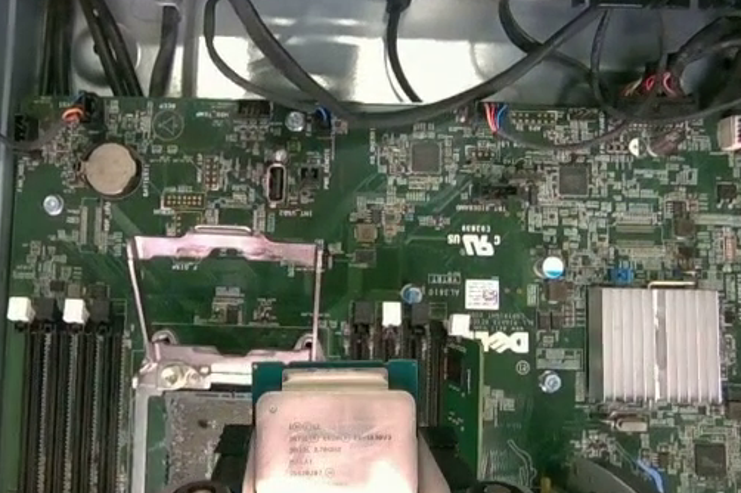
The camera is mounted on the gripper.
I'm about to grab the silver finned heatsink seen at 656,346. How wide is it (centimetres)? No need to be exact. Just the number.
5
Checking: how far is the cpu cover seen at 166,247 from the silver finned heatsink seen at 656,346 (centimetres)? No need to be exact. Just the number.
19
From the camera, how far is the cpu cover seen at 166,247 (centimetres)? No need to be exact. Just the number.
23
